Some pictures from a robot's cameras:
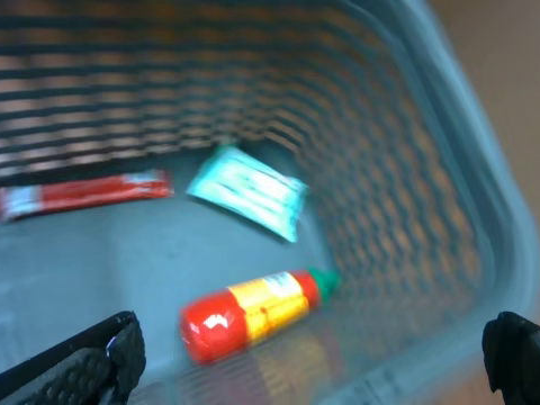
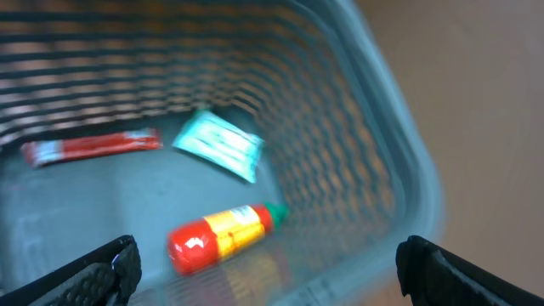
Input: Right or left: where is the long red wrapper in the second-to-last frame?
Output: left
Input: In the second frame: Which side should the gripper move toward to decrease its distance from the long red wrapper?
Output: left
